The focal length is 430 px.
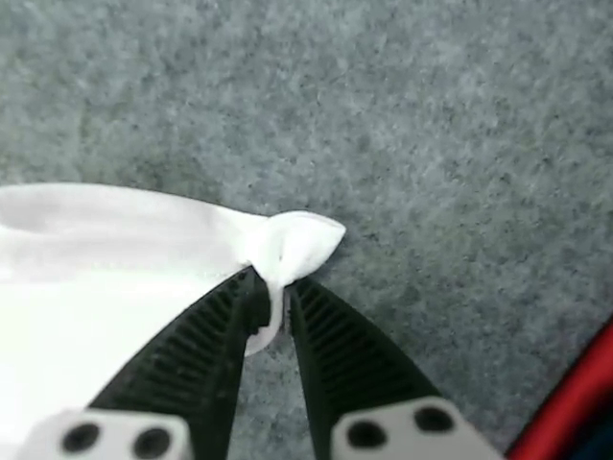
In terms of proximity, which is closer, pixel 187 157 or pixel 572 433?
pixel 187 157

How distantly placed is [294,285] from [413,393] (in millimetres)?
46

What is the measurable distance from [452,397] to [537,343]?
31 mm

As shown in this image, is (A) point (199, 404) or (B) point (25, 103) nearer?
(A) point (199, 404)

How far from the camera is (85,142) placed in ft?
0.370

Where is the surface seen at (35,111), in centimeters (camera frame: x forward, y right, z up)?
(11.0, -6.9, 3.0)

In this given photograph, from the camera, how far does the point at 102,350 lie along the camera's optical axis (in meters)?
0.126

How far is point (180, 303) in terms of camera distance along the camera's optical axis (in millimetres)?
124

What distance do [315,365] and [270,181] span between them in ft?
0.164

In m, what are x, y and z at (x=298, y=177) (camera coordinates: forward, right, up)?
(0.119, -0.002, 0.014)

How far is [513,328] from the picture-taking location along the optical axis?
0.136m

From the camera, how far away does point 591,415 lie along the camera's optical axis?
13.6 centimetres

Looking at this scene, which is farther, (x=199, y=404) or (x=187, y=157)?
(x=187, y=157)

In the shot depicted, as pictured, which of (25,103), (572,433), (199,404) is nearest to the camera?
(199,404)

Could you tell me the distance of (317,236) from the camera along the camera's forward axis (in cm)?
12.1

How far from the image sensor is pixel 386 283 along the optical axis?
5.08 inches

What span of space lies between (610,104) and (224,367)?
121 millimetres

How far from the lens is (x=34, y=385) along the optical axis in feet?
0.420

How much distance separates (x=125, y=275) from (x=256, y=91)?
0.062 metres

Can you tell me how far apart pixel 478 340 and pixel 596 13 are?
0.096 m

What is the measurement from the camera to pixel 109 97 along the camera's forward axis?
0.362 ft

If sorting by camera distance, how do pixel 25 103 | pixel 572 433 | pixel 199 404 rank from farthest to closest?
pixel 572 433, pixel 25 103, pixel 199 404

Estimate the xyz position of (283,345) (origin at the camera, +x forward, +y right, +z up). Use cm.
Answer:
(13.2, -0.7, -3.5)
